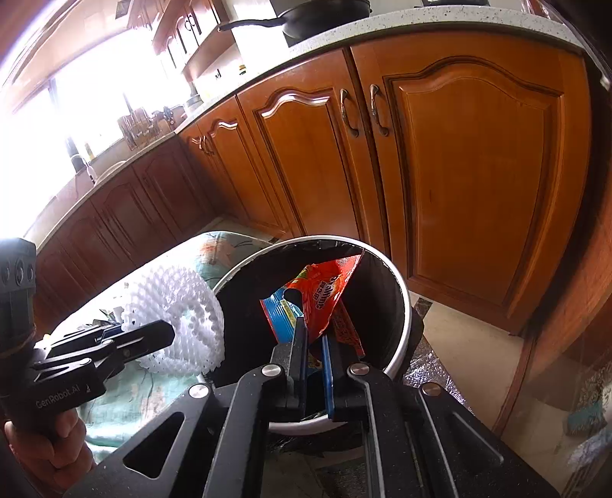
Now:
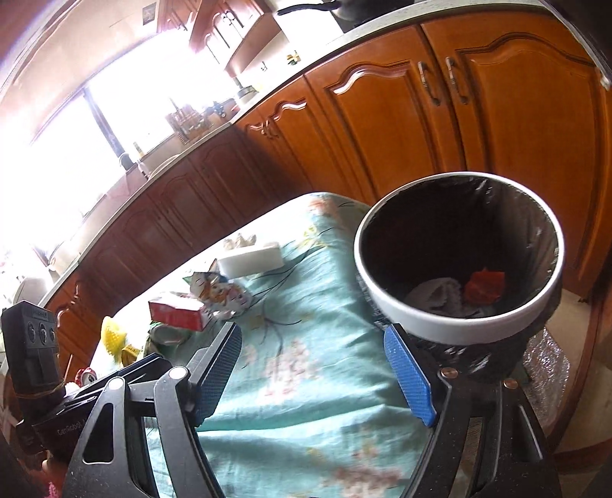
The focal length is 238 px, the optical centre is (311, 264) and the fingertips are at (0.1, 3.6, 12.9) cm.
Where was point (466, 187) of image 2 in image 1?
[331, 252]
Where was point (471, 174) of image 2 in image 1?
[339, 239]
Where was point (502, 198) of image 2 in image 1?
[371, 267]
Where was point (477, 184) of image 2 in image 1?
[344, 250]
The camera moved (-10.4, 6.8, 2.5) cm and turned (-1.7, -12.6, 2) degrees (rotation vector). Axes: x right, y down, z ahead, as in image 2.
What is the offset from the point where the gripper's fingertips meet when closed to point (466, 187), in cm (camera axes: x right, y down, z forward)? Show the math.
Same point in image 1: (331, 252)
Lens distortion: too large to triangulate
Depth ≈ 23.0 cm
Right of the camera ≈ 18.7 cm
Down from the camera ≈ -9.3 cm
Offset = (right, down, depth) − fingertips = (18.7, -9.3, 23.0) − (0.1, 3.6, 12.9) = (18.6, -12.9, 10.1) cm
Between the fingers? no
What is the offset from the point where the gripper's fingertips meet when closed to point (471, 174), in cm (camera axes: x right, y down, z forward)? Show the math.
Same point in image 1: (339, 239)
Lens distortion: too large to triangulate
Depth ≈ 21.6 cm
Right of the camera ≈ 18.8 cm
Down from the camera ≈ -10.5 cm
Offset = (right, down, depth) − fingertips = (18.8, -10.5, 21.6) − (0.1, 3.6, 12.9) = (18.7, -14.1, 8.7) cm
Between the fingers? no
